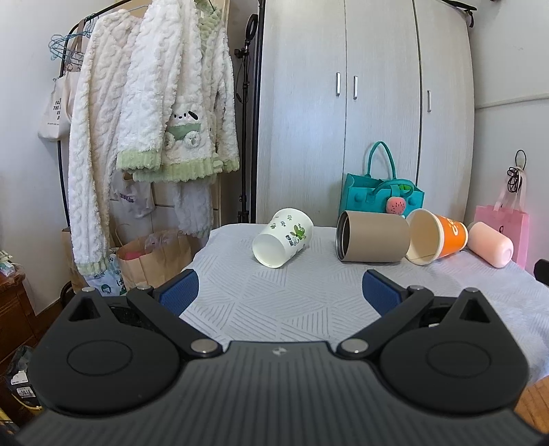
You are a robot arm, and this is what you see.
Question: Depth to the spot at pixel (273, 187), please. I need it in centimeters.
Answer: 99.8 centimeters

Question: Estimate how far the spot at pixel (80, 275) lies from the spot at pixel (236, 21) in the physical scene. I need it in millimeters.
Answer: 1504 millimeters

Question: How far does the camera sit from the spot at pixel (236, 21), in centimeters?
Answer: 107.7 centimeters

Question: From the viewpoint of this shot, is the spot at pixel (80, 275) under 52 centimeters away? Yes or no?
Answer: no

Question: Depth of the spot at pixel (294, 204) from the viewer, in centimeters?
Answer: 101.6 centimeters

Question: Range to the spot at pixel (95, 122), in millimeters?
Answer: 624 millimeters

